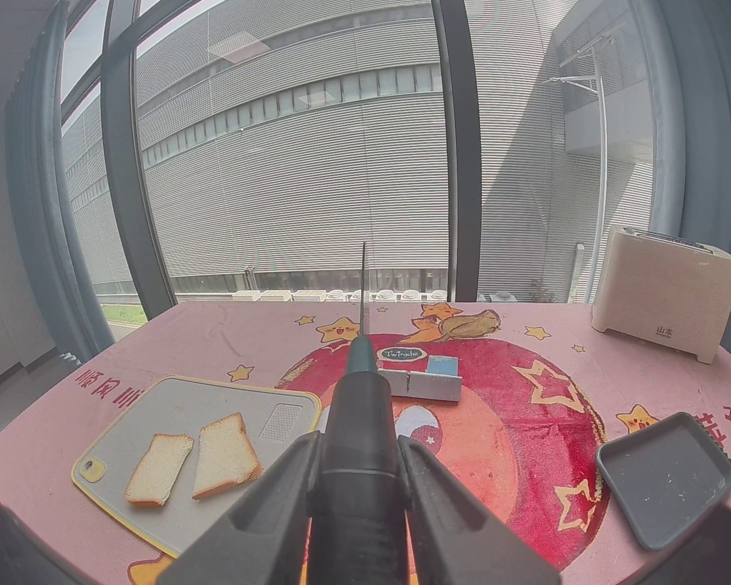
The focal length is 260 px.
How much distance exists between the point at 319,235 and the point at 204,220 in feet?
1.877

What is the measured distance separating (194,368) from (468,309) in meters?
0.460

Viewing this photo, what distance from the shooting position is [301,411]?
255 mm

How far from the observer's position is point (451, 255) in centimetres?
85.0

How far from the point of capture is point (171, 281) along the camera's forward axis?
1227 mm

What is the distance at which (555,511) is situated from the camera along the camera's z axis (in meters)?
0.131

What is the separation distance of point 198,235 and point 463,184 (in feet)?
3.698

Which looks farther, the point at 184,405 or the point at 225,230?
the point at 225,230

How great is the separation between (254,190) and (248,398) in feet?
2.967

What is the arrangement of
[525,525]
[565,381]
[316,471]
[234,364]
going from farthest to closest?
[234,364]
[565,381]
[525,525]
[316,471]

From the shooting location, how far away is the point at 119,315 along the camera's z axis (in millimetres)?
1538

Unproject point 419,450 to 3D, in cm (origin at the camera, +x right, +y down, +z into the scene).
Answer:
(1.7, 4.9, 7.3)

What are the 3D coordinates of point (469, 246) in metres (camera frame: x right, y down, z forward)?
(0.283, -0.125, 0.684)

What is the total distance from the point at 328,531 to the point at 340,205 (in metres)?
0.930

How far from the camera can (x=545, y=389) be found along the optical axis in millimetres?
251

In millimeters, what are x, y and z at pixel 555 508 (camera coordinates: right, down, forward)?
(144, 161, 133)

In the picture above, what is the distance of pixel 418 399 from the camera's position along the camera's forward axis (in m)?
0.265

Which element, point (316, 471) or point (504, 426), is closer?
point (316, 471)

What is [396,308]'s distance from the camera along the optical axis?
0.480 meters

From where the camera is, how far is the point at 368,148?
2.647 ft

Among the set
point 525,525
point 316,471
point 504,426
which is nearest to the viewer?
point 316,471

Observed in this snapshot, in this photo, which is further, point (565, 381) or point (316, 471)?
point (565, 381)

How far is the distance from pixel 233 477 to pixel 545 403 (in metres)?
0.308
